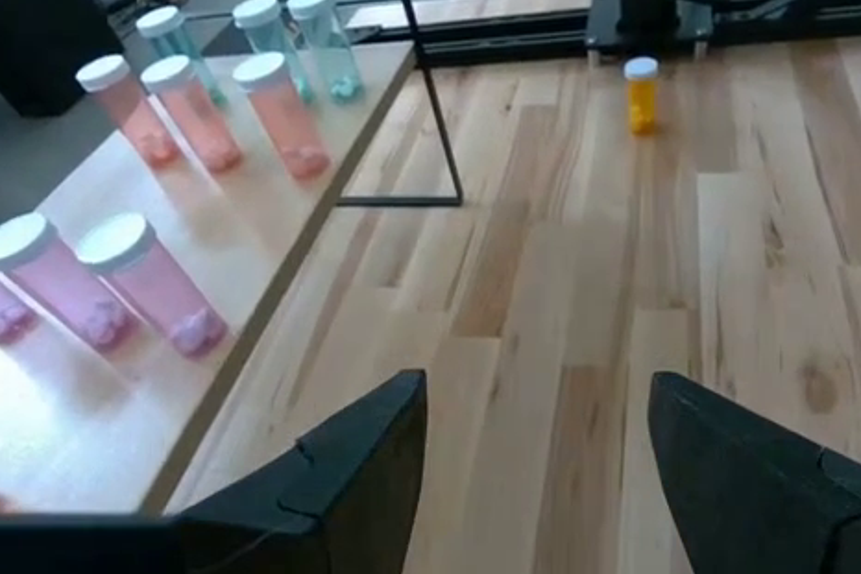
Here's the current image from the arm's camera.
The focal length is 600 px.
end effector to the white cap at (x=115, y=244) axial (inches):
4.1
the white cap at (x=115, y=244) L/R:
left
